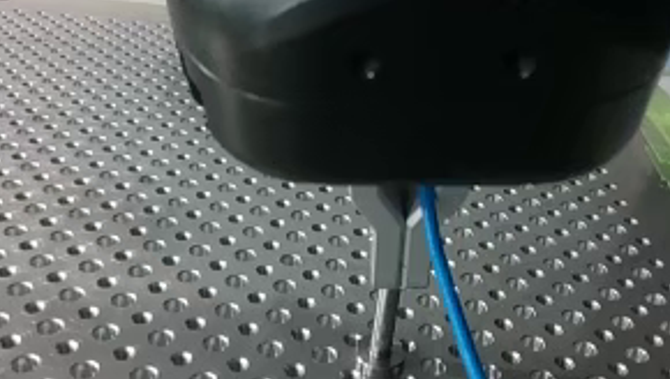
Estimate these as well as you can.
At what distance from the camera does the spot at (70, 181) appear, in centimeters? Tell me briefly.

The z-distance from the camera to the spot at (70, 181) is 35.4 centimeters.

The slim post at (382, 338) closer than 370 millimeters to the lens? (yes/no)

yes

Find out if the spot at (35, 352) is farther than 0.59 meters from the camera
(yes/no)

no

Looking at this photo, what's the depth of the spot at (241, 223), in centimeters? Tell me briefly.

The spot at (241, 223) has a depth from the camera of 33.1 centimeters.

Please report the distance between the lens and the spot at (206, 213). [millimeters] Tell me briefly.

Looking through the camera, the spot at (206, 213) is about 337 millimeters away.

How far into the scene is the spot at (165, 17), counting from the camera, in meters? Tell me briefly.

The range from the camera to the spot at (165, 17) is 0.629 meters.

